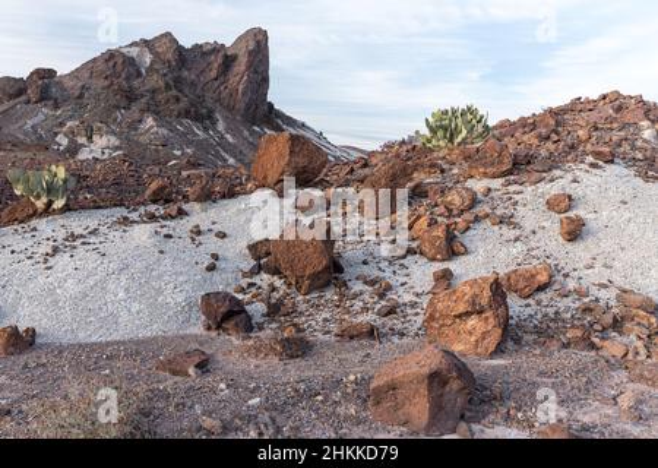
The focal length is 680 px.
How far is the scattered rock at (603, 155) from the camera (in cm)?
960.9
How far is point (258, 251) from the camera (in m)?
8.289
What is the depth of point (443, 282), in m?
7.578
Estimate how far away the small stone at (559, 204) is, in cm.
864.1
